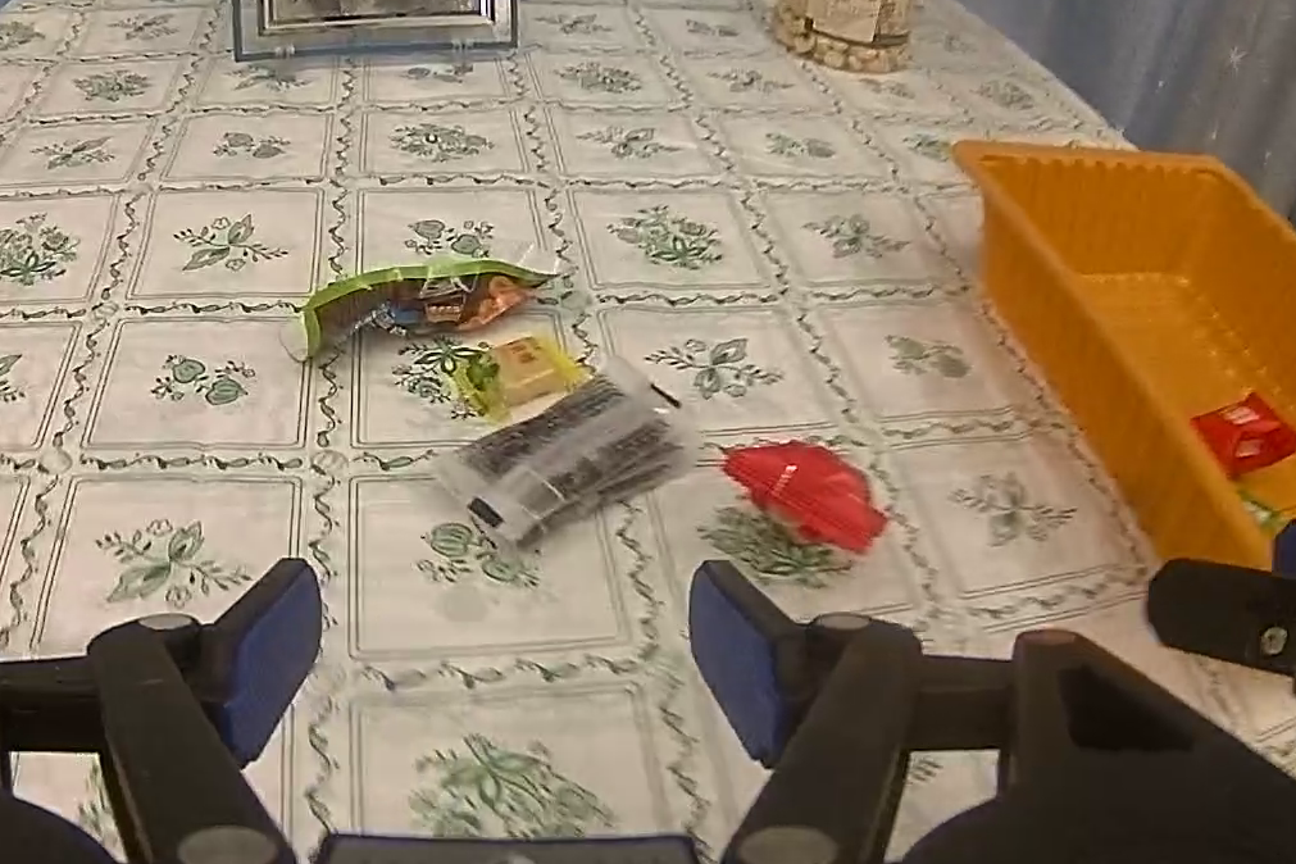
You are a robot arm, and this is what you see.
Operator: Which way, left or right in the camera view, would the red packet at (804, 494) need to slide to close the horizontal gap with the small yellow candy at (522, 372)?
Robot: left
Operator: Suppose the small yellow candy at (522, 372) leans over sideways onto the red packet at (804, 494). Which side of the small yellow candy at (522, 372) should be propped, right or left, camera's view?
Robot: right
